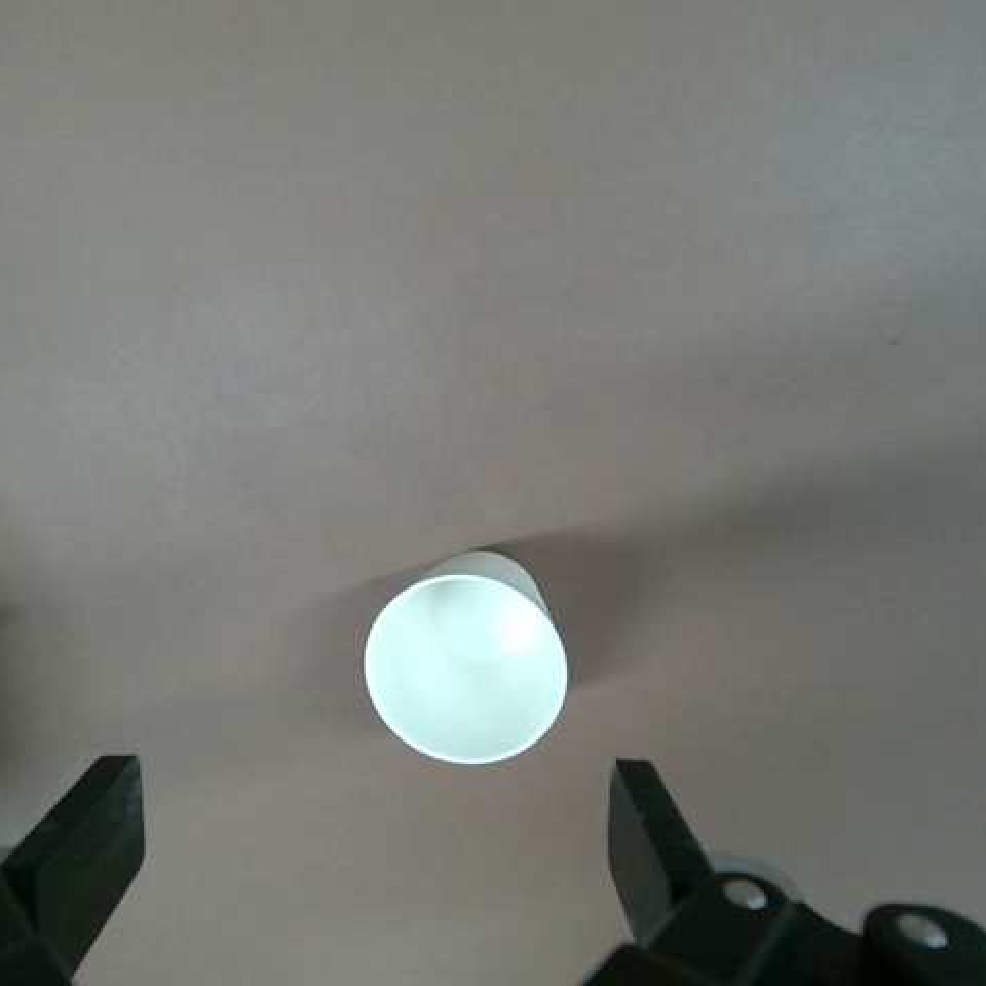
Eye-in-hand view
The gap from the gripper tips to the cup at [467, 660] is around 22.6 centimetres.
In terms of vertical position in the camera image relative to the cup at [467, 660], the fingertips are further down.
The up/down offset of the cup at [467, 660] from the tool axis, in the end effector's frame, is 3.4 centimetres down.
